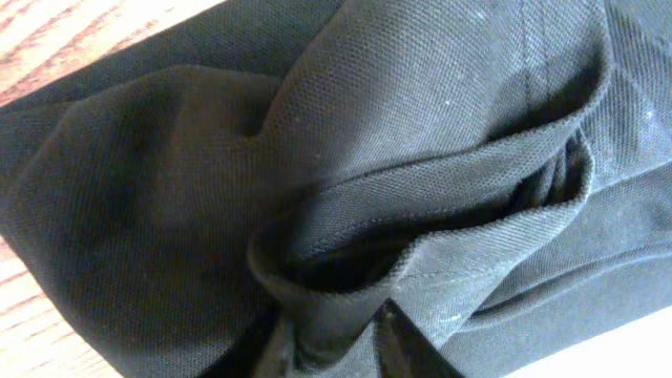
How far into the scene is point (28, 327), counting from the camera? 11.5 centimeters
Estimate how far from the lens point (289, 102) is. 7.8 centimeters
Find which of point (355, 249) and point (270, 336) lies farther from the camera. point (355, 249)
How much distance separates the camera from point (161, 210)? 9.0 centimeters
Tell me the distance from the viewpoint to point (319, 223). 8.9 centimeters
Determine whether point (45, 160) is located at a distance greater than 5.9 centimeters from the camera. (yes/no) yes
